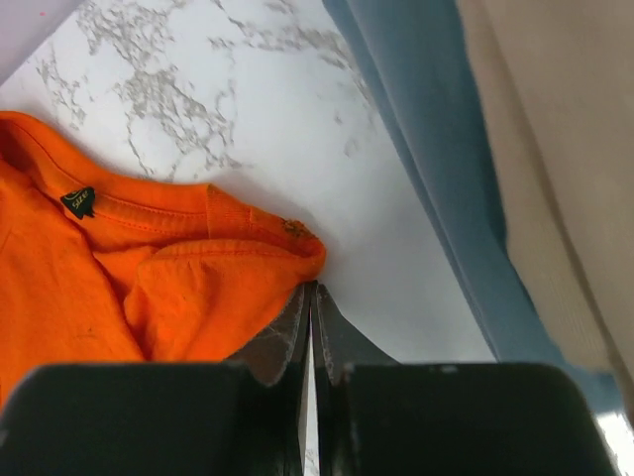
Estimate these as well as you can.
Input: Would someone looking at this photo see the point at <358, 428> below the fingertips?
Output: Yes.
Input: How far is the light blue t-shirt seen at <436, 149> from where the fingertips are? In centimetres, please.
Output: 7.2 cm.
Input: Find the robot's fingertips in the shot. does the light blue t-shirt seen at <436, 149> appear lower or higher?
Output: Higher.
